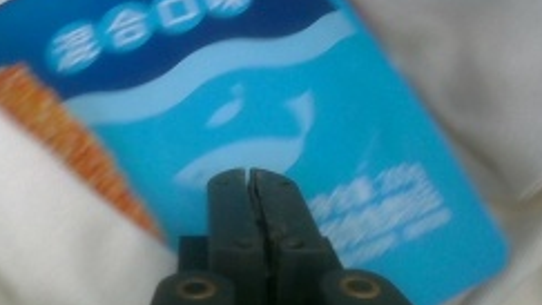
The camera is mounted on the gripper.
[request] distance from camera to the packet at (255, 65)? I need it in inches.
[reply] 5.3
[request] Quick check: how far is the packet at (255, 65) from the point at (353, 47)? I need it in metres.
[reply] 0.030
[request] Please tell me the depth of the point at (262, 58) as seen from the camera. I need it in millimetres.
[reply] 136
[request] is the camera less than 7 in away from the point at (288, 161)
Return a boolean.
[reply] true
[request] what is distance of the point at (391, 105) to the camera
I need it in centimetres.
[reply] 13.8
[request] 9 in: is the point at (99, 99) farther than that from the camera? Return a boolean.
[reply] false
